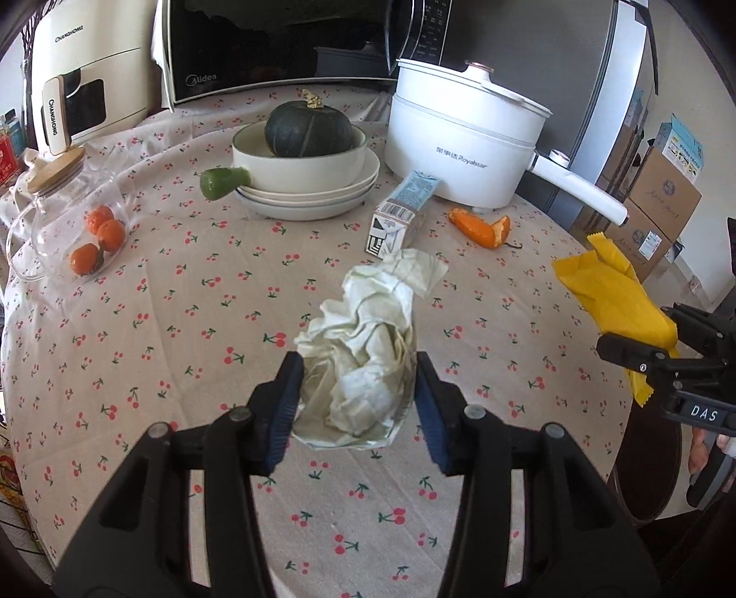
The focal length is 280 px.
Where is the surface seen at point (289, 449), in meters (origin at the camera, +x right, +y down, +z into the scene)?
(-0.041, 0.100, 0.152)

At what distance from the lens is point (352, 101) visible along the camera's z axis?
1.378ft

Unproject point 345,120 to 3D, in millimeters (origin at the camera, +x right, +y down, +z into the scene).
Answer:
(-11, -187, 274)

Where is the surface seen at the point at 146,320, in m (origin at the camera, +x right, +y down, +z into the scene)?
(-0.178, 0.026, 0.192)

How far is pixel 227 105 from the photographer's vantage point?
31.6 centimetres

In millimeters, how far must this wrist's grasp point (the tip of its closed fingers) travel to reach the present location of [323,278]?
125

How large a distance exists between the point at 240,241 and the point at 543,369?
0.31m

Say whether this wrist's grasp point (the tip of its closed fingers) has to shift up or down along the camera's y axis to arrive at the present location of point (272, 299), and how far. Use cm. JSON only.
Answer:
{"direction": "up", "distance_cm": 2.6}

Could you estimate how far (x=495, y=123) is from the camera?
0.25 m

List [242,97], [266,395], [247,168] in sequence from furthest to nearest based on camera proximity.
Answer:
[242,97], [247,168], [266,395]

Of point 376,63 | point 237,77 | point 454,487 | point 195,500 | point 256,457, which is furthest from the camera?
point 376,63

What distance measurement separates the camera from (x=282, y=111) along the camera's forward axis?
24.7 centimetres

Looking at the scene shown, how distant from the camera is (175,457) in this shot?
5.8cm

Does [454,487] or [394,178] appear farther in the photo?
[394,178]

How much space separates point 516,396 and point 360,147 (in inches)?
10.47

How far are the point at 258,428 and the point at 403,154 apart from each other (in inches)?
14.14

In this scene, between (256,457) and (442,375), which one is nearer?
(256,457)

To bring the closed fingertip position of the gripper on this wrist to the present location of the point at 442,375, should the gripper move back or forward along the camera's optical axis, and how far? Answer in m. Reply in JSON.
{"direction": "forward", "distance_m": 0.061}

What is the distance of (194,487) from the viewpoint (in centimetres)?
12.3

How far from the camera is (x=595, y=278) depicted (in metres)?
0.14

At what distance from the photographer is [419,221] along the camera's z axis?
0.889 ft

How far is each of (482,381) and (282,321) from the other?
0.16 meters

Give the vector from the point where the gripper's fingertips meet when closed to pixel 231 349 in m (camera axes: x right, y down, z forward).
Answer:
(-0.091, 0.010, 0.060)

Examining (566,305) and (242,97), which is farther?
(242,97)

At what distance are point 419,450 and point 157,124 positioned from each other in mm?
473

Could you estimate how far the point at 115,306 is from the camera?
19.3 cm

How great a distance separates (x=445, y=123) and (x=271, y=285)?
0.26 m
